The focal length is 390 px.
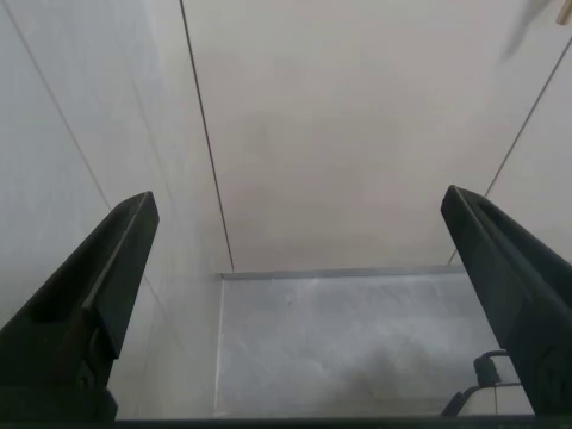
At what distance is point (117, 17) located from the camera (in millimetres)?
304

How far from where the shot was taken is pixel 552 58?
1.278ft

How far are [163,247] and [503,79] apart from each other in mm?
395

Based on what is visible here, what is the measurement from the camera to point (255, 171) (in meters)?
0.475

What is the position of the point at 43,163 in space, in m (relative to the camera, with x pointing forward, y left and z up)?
(0.214, 0.137, 0.029)

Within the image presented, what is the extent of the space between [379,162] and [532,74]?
0.176 meters

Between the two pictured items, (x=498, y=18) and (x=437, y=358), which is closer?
(x=498, y=18)

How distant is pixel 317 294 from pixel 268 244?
24.7 centimetres

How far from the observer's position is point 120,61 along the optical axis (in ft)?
1.015

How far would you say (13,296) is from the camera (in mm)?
189

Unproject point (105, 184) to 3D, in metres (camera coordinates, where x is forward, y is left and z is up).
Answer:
(0.285, 0.135, 0.023)

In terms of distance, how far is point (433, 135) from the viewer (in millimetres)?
456

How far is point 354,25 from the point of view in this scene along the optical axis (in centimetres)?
34.6

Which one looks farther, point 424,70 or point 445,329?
point 445,329

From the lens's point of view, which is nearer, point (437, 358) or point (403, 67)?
point (403, 67)

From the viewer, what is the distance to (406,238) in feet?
2.048

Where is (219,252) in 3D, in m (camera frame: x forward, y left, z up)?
(0.606, 0.104, -0.059)

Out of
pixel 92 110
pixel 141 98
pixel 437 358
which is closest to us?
pixel 92 110

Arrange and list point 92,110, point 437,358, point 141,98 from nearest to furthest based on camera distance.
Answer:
point 92,110 → point 141,98 → point 437,358

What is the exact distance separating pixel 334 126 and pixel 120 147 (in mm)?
227

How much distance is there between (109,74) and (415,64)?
277 millimetres

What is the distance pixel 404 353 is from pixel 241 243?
38.4cm

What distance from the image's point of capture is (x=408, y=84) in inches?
15.64
